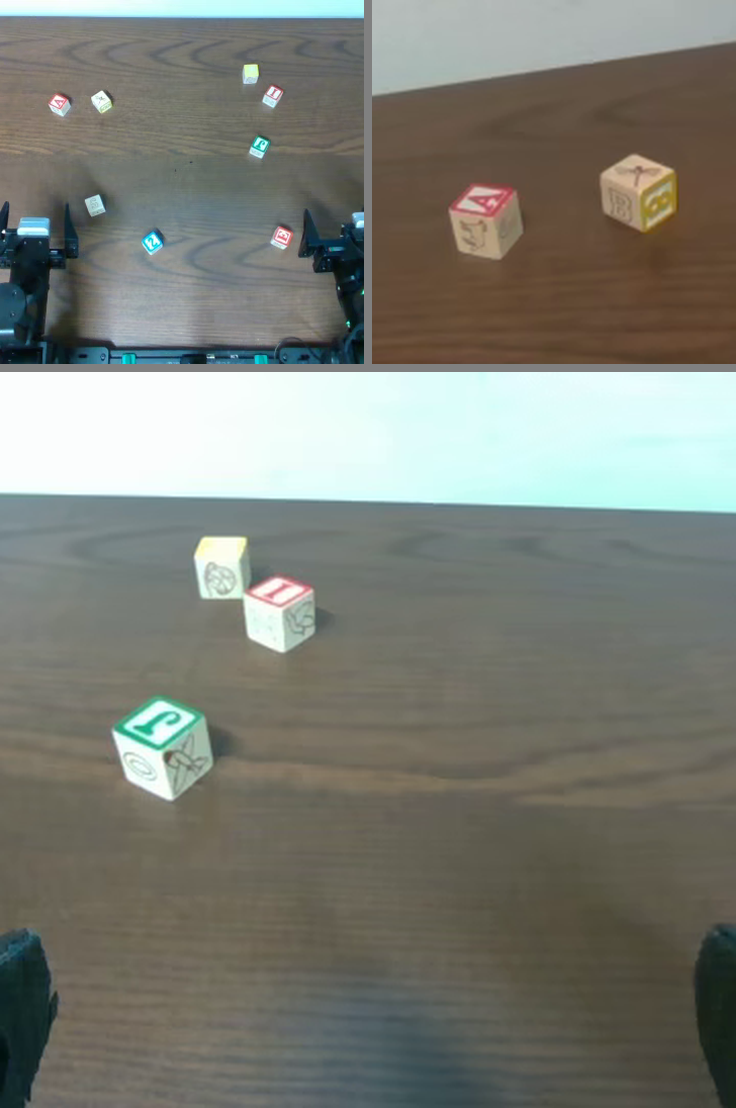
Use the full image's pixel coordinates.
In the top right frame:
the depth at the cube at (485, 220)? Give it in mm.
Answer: 381 millimetres.
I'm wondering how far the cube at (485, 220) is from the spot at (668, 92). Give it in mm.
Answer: 227 millimetres.
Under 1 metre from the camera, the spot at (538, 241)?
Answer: Yes.
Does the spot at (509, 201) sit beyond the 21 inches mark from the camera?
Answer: No.
